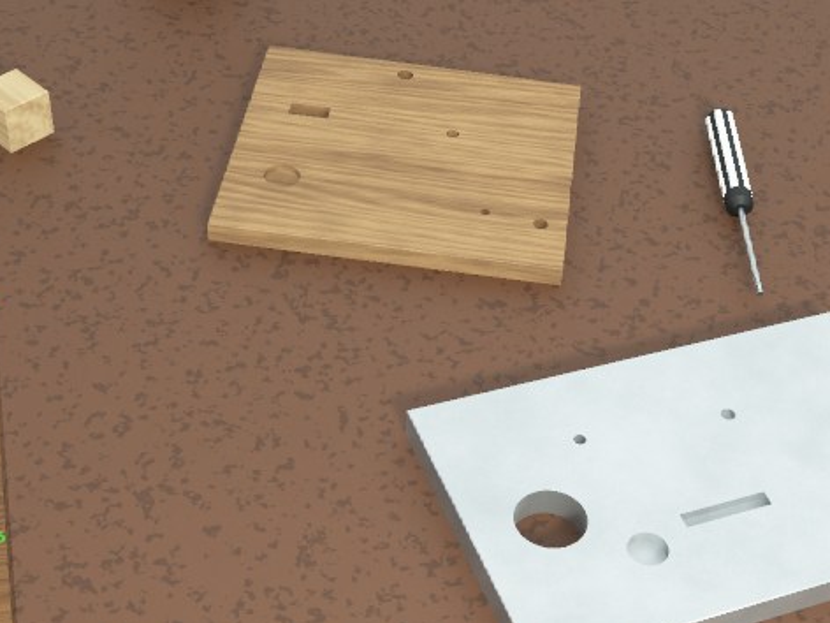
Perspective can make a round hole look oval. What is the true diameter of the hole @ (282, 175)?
17 millimeters.
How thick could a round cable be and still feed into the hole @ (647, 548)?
16 millimeters.
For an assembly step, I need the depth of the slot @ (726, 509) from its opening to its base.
4 millimeters.
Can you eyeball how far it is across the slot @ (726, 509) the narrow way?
7 millimeters.
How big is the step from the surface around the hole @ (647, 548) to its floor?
5 millimeters.
